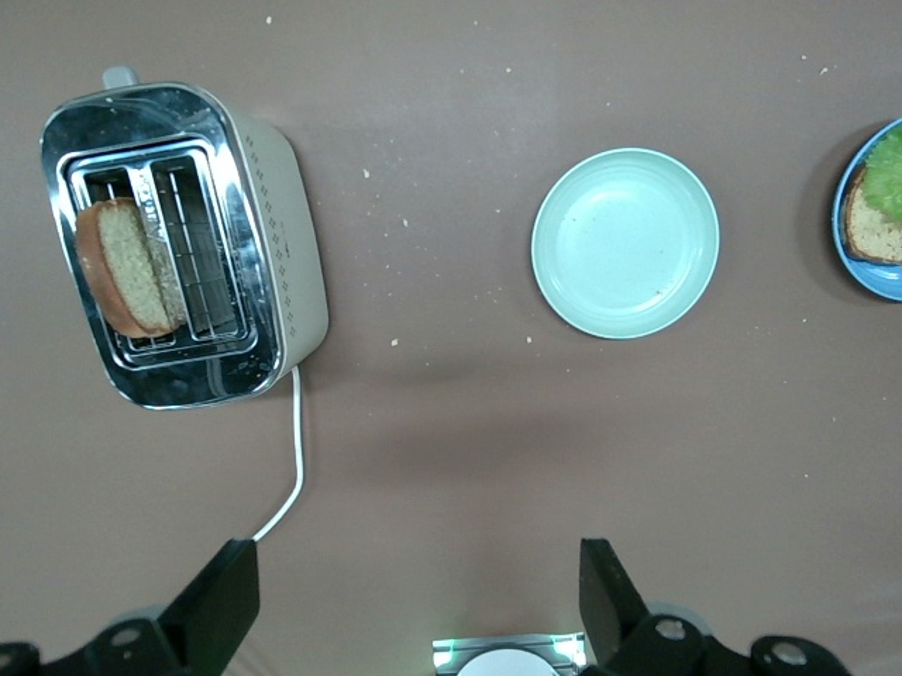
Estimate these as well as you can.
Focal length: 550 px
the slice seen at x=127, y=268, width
The slice seen at x=127, y=268: about 6.1 cm.
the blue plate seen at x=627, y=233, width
The blue plate seen at x=627, y=233: about 19.7 cm.
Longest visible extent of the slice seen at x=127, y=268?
My estimate is 10.3 cm.
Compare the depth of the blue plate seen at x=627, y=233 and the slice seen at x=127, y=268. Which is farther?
The blue plate, by depth.
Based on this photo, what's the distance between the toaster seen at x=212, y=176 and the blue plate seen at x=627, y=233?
Looks like 41.0 cm.
